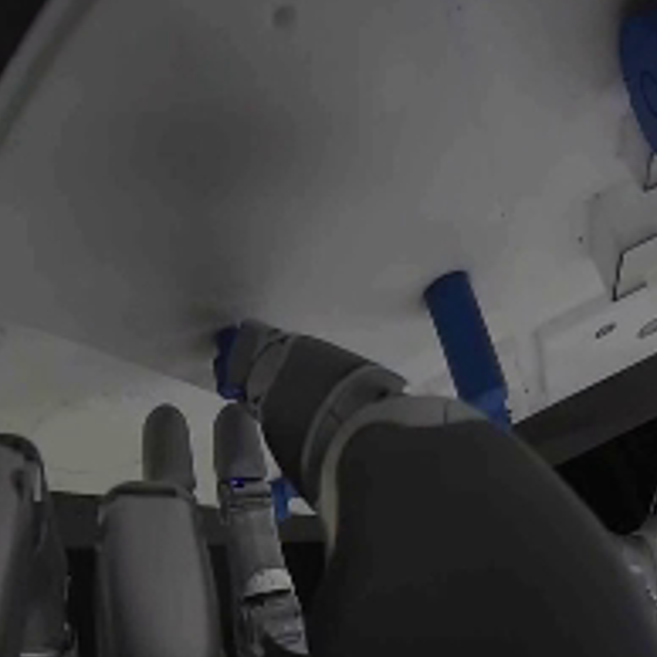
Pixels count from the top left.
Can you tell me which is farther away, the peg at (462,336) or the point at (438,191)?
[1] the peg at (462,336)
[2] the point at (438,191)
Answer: 1
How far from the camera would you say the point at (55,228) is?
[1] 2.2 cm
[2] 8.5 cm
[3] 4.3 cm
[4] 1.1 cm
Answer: 2
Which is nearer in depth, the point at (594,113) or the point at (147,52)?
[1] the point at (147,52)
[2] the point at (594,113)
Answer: 1
